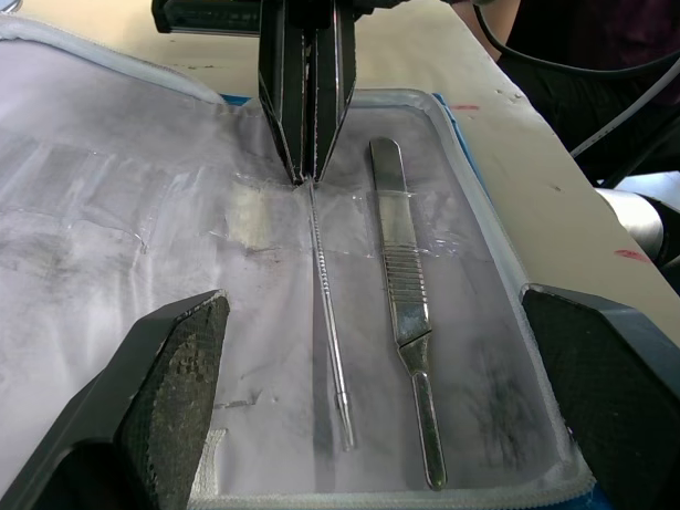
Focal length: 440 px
pixel (394, 328) observed depth = 10.3 cm.
pixel (391, 469) observed depth = 8.1 cm.
pixel (321, 49) observed depth = 14.2 cm.
pixel (59, 143) observed depth = 14.7 cm.
pixel (63, 178) observed depth = 13.5 cm.
pixel (335, 325) observed depth = 10.4 cm.
